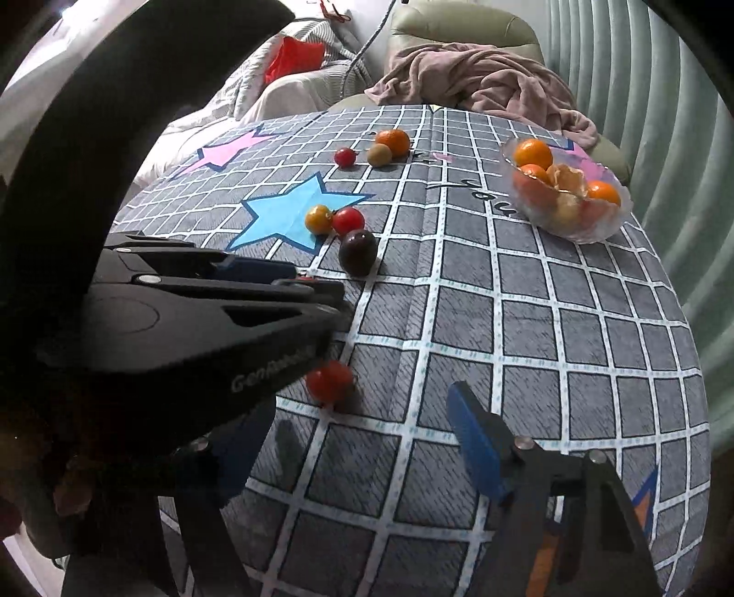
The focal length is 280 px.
Looking at this photo, would you say pixel column 500, row 405 is nearer to the camera than pixel column 433, row 109? Answer yes or no.
Answer: yes
Estimate depth: pixel column 247, row 162.
Answer: 0.334 m
Can you tell me which is farther away, pixel column 444, row 298 or pixel column 348, row 109?
Answer: pixel column 348, row 109
What's the depth to pixel column 591, row 307?
Answer: 0.138 m
How far into the scene is pixel column 538, row 282, counting from the camera?
Answer: 0.155 m
Give an estimate of the distance between pixel column 591, row 307 and pixel column 247, row 162.
Answer: 0.421 m
